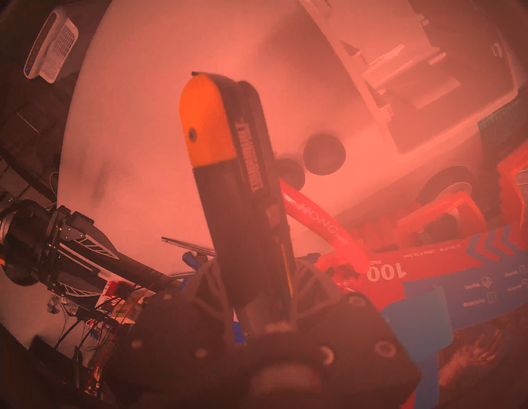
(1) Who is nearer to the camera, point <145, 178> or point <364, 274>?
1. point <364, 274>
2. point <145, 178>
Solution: 1
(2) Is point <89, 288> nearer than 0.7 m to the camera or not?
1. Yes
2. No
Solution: 1
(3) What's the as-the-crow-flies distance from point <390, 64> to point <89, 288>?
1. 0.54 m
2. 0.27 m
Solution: 1
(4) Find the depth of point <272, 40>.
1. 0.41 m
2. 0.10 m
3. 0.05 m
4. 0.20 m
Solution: 4
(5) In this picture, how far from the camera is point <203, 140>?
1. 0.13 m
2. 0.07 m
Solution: 2
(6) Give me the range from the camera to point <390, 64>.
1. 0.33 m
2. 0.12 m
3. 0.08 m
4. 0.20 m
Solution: 4
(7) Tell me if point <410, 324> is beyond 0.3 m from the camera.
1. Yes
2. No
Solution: 2
